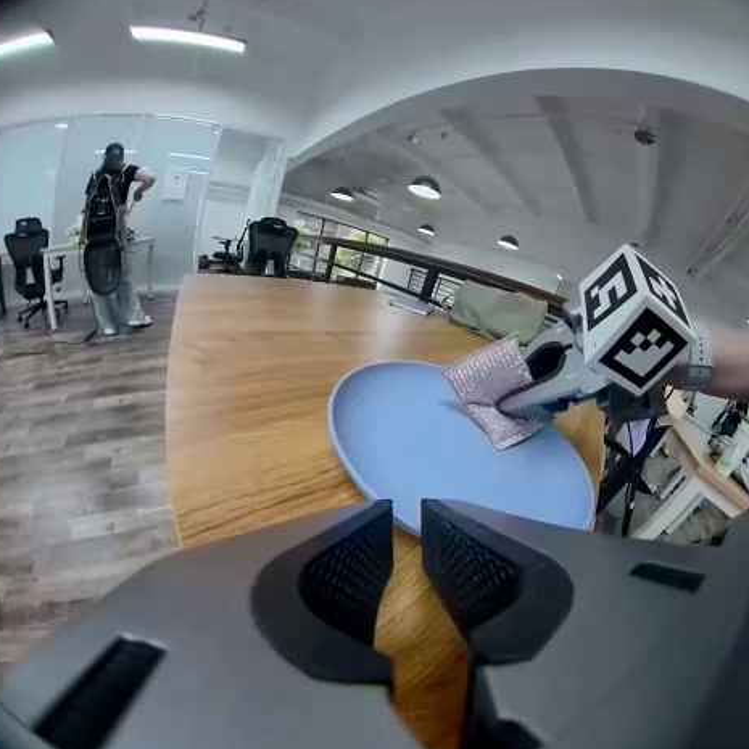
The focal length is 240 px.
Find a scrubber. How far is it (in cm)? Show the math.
Position in the image: (487, 390)
Endpoints: (466, 414), (532, 379)
Size in the image = √((532 − 466)² + (414 − 379)²) = 75 px
Physical size ≈ 8.3 cm
Distance from the camera = focal length × physical size / size in the image = 240 × 8.3 / 75 = 26.6 cm
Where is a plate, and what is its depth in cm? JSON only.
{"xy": [432, 443], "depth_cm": 22.7}
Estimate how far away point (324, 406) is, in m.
0.24
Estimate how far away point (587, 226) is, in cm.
451.2
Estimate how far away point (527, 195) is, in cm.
440.4
